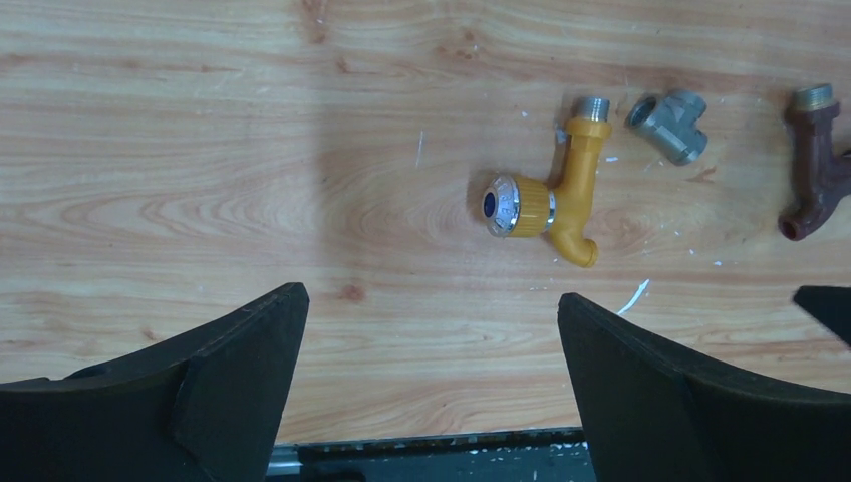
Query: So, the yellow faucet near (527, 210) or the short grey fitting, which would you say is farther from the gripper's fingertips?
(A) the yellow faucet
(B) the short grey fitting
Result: B
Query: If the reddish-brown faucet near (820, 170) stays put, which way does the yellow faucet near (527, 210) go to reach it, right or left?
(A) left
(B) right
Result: B
